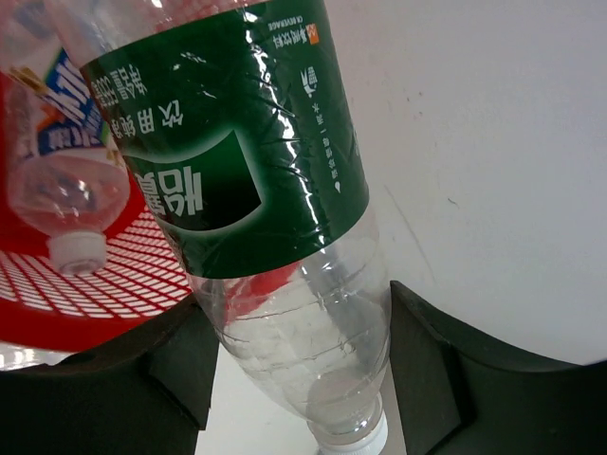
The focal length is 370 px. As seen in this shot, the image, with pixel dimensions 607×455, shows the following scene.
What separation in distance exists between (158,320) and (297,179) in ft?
0.17

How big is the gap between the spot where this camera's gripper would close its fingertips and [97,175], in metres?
0.17

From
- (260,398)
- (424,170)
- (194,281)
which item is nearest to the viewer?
(194,281)

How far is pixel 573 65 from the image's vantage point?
285 millimetres

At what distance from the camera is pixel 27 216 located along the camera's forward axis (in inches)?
9.07

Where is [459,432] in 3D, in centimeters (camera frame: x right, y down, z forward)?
(3.0, 4.1, 7.5)

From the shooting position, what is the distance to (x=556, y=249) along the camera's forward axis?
0.40m

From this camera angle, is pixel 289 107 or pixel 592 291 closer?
pixel 289 107

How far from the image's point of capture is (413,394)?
0.11m

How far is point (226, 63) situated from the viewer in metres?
0.07

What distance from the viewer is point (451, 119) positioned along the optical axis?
14.16 inches

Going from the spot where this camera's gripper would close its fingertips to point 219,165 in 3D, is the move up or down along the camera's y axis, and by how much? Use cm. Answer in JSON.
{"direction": "up", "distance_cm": 3.6}

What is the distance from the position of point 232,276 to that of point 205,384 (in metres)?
0.04

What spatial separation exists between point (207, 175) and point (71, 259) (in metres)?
0.18

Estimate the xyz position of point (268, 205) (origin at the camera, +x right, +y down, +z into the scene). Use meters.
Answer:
(-0.010, -0.006, 0.089)

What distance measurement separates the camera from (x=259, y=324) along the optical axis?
106 millimetres

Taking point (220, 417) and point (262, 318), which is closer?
point (262, 318)

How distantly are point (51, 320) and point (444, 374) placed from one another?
137 millimetres

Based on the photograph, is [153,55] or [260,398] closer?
[153,55]

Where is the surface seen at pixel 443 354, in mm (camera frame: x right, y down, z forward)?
(30, 27, 82)

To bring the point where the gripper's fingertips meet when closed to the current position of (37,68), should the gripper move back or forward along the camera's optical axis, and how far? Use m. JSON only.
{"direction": "forward", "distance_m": 0.032}

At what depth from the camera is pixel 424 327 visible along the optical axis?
0.312 feet

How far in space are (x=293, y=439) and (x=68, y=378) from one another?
1.779 feet

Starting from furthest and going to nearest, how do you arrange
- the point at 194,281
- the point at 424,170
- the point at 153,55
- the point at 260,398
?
1. the point at 260,398
2. the point at 424,170
3. the point at 194,281
4. the point at 153,55

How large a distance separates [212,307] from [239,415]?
40.7 centimetres

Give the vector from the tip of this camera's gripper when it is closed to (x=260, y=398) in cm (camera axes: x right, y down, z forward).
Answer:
(-6.1, 19.2, 32.8)

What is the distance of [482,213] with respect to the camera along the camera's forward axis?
0.41 m
